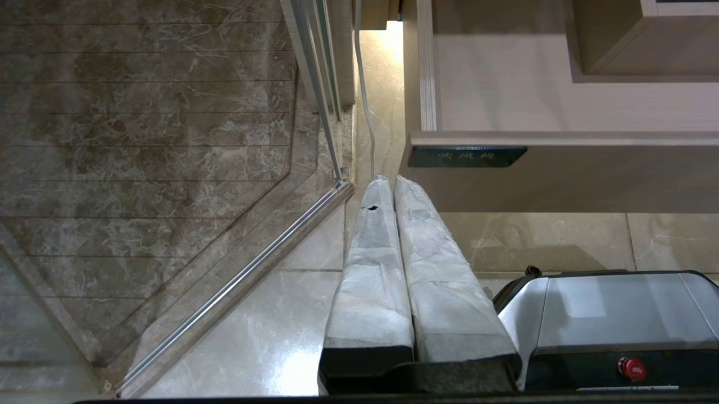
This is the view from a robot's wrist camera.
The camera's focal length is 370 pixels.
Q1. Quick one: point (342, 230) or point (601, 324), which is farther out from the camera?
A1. Point (342, 230).

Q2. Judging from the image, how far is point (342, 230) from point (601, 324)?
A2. About 18.4 inches.

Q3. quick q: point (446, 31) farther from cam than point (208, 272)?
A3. No.

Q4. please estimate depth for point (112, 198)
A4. About 29.8 inches.

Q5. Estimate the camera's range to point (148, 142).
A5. About 31.2 inches.

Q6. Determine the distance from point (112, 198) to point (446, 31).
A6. About 28.9 inches.

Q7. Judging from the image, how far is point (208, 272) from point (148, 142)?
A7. About 13.2 inches.

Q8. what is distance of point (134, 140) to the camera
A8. About 31.3 inches.

